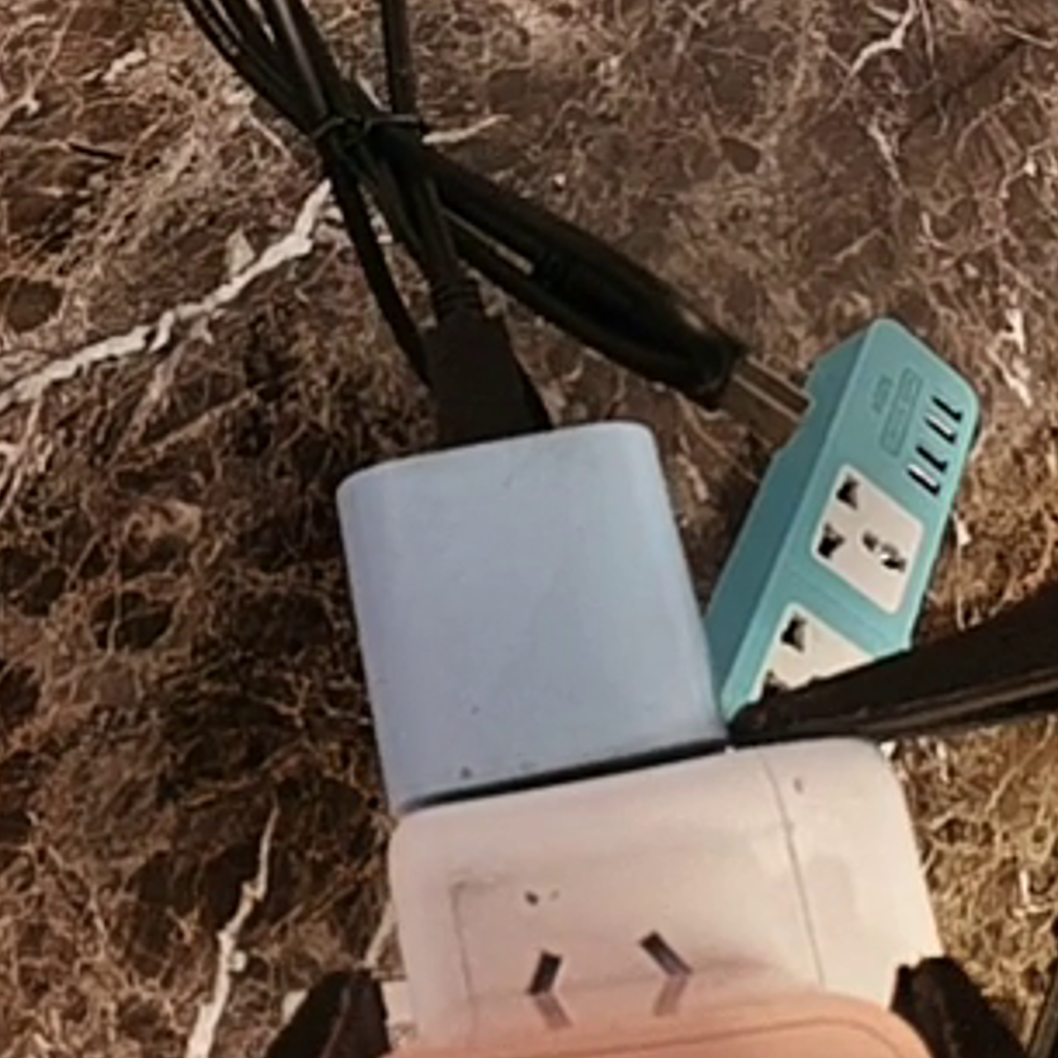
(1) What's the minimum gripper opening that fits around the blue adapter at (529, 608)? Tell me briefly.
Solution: Around 4cm, I'd say.
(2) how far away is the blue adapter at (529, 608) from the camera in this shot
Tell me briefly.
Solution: 14cm.
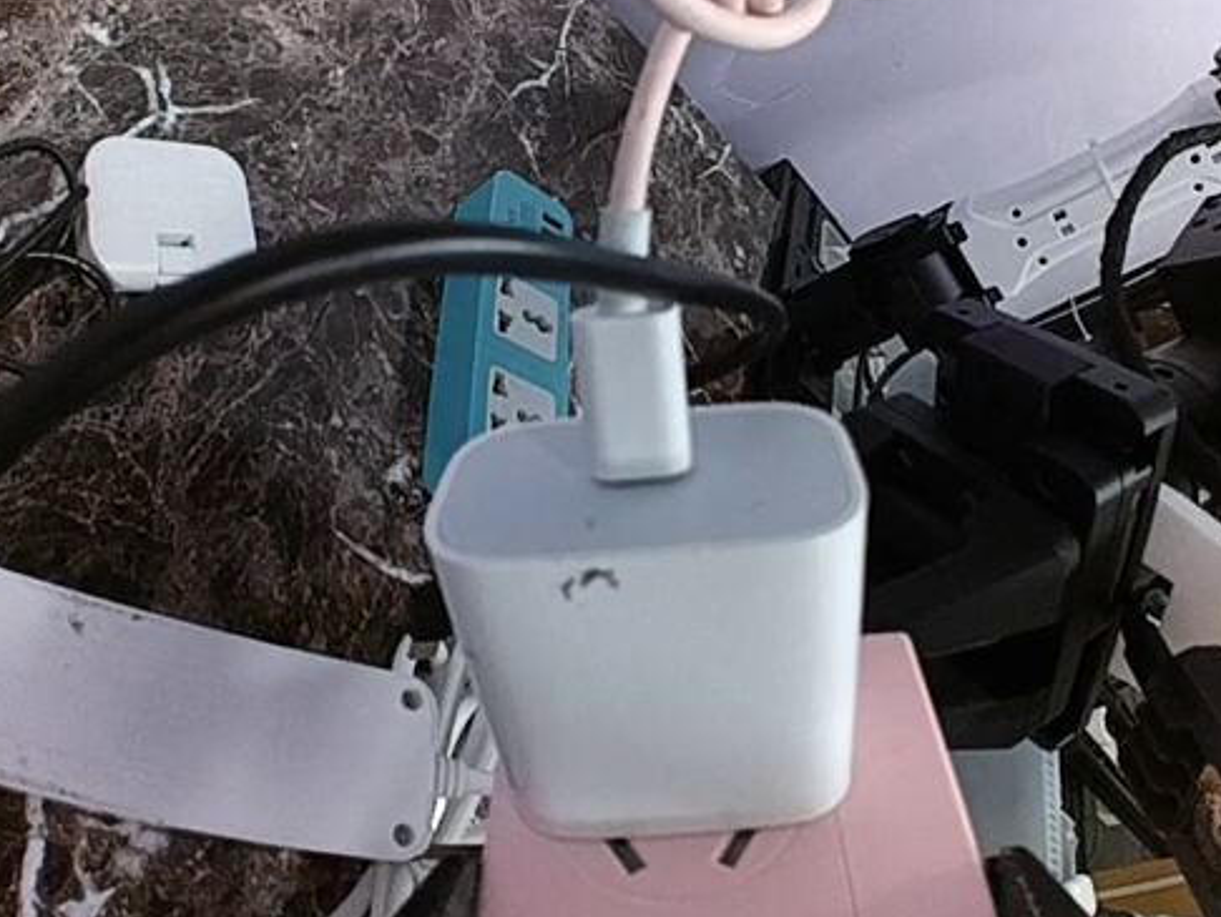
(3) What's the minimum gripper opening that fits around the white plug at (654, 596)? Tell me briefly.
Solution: Around 4cm, I'd say.
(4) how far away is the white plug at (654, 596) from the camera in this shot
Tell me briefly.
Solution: 7cm.
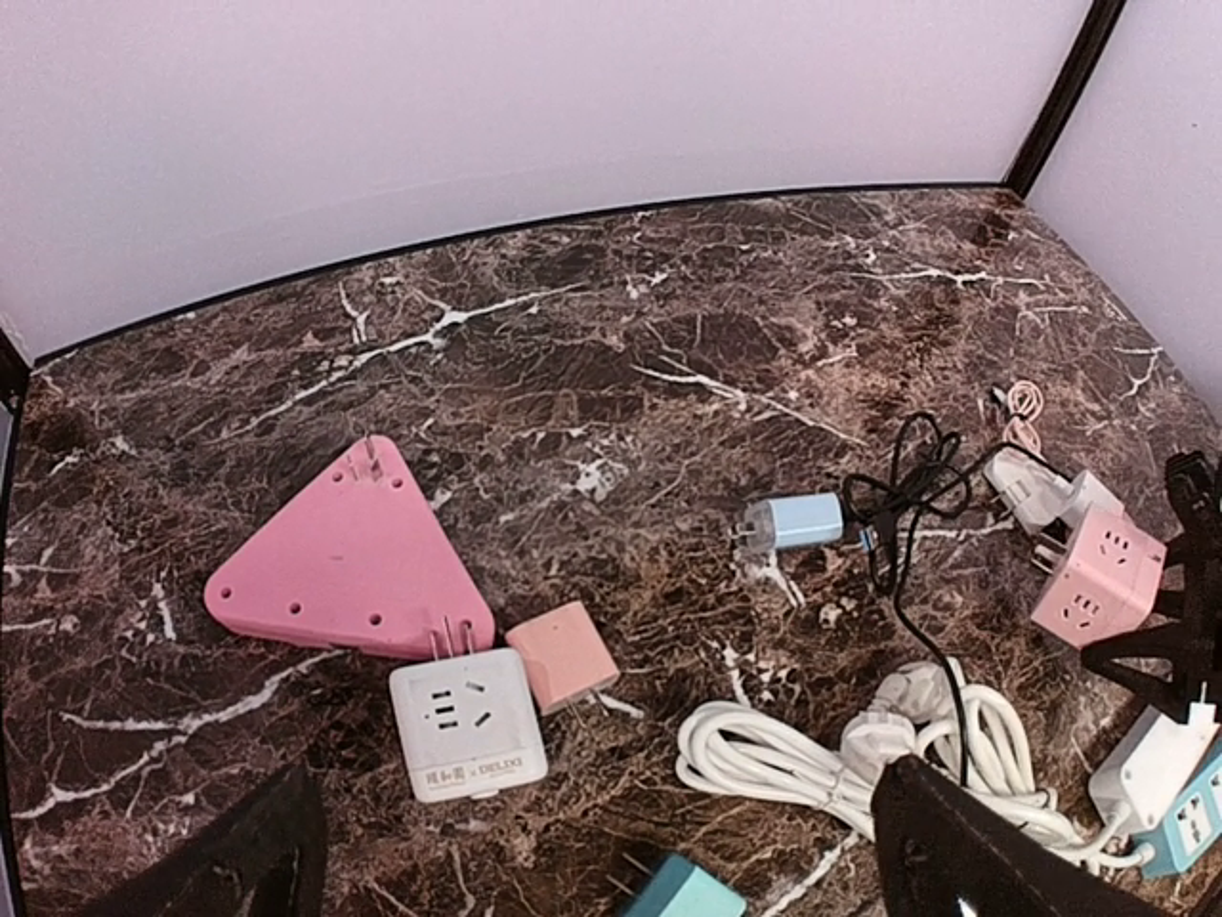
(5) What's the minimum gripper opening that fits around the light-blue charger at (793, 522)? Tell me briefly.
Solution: Around 3cm, I'd say.
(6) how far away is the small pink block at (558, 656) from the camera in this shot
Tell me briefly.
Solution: 30cm.
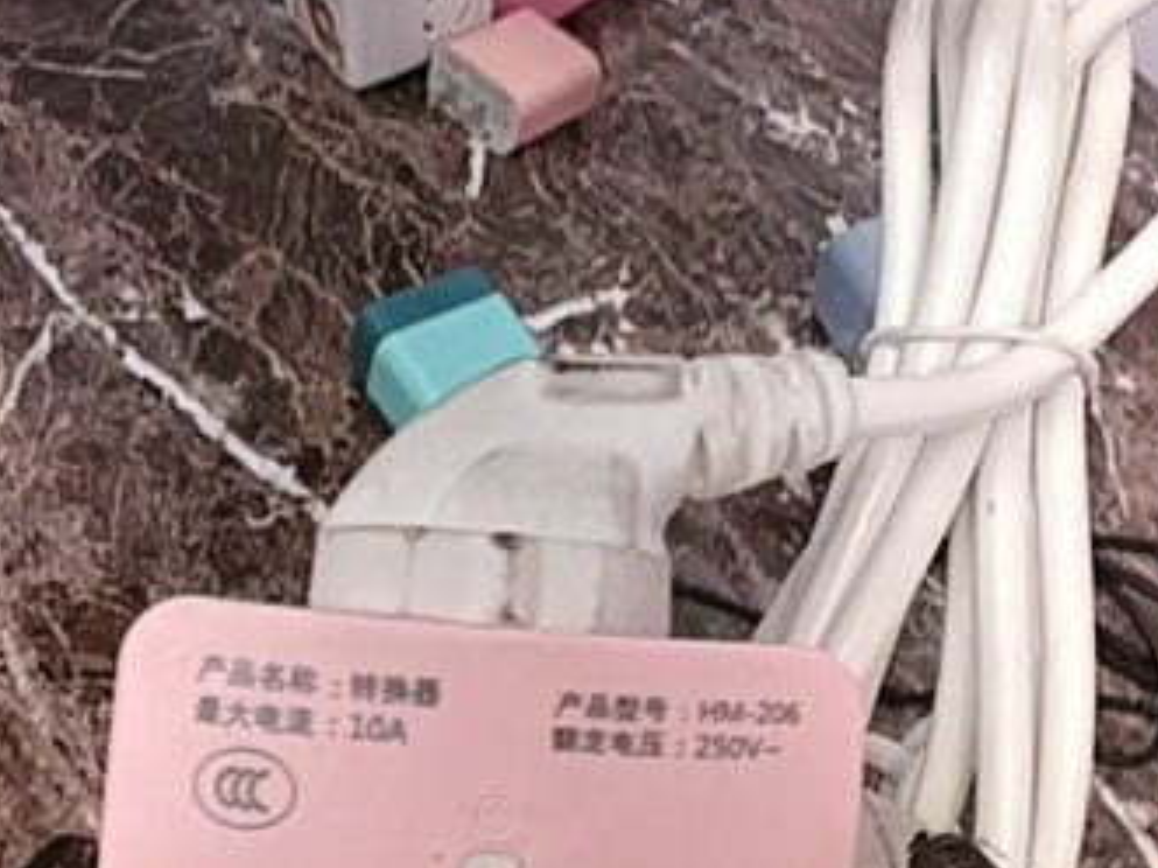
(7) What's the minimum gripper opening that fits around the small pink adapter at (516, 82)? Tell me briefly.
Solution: Around 5cm, I'd say.
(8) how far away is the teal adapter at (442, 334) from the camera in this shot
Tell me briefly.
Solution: 31cm.
